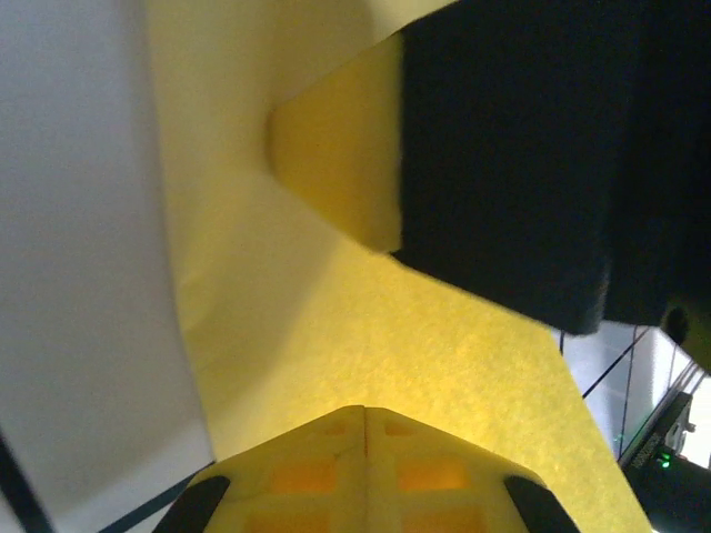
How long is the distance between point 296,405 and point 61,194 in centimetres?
7.2

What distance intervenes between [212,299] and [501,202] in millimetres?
62

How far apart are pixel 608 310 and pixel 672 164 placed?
0.080 ft

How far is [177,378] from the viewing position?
0.09 m

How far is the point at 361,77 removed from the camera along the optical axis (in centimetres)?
6.5

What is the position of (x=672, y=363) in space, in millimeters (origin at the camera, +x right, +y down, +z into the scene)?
(272, 81, 371)

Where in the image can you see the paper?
(333, 322)

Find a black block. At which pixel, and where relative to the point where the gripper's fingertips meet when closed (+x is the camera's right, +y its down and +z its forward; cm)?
[522, 167], offset (2.3, -4.9, -3.2)

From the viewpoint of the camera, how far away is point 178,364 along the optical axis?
0.09 metres

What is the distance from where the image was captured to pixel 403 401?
0.14 meters

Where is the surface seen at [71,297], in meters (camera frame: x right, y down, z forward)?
(-0.050, 0.005, 0.077)

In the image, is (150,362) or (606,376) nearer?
(150,362)

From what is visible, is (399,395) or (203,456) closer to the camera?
(203,456)

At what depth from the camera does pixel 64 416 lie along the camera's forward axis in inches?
3.15

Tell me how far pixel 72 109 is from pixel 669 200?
0.308ft

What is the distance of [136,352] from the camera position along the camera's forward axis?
8.6 centimetres

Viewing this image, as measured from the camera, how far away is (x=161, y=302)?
0.09 metres

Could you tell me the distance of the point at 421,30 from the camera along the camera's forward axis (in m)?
0.06

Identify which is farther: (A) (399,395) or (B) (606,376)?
(B) (606,376)
